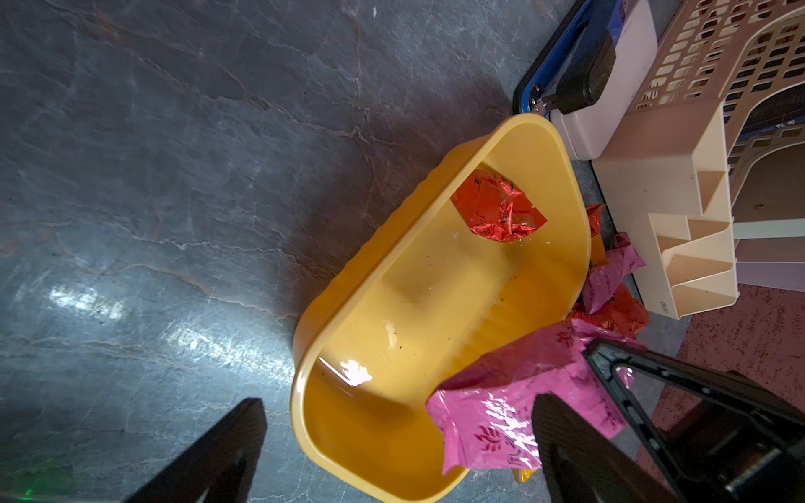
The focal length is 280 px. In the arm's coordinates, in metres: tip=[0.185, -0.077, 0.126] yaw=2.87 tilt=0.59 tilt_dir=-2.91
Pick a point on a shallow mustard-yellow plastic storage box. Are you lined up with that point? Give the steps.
Shallow mustard-yellow plastic storage box: pixel (437, 294)
Spot straight below the gripper: (316, 302)
Offset right in the picture ≈ 0.105 m
Offset up in the picture ≈ -0.016 m, ignoring height (the point only appears above the landing spot because of the viewpoint)
Picture right, in the arm's axes = (cos(yaw), sin(yaw)) = (cos(2.87), sin(2.87)) = (-0.963, 0.268)
Picture up, in the arm's axes = (-sin(yaw), cos(yaw)) = (-0.268, -0.963)
Move = offset right × picture right + offset up × picture up = 0.105 × (-0.963, 0.268) + (-0.016) × (-0.268, -0.963) = (-0.097, 0.044) m
Target = tip + move = (0.185, -0.077) + (-0.097, 0.044) = (0.088, -0.033) m
Length of the move = √((-0.097)² + 0.044²) = 0.107 m
Lined up (within 0.02 m)? 0.107 ≥ 0.02, so no
